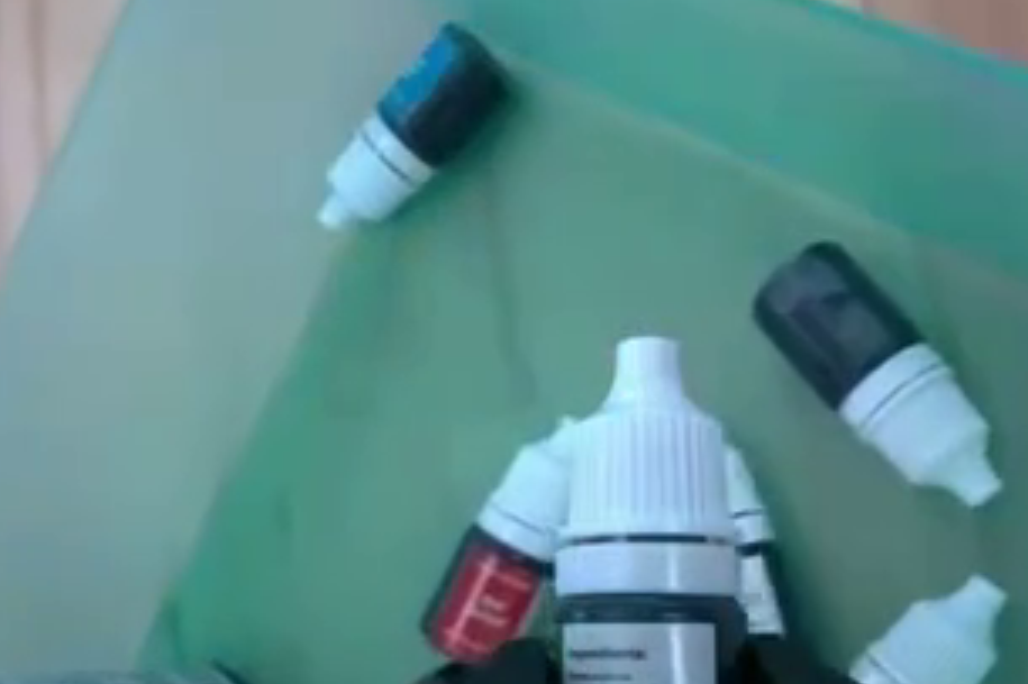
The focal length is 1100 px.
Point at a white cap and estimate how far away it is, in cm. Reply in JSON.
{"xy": [925, 665], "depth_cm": 16.6}
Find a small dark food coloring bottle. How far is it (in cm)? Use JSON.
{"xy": [429, 116], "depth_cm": 21.6}
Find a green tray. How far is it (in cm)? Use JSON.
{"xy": [257, 389], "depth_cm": 24.8}
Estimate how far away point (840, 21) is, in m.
0.130
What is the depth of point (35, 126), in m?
0.295
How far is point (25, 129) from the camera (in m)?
0.297
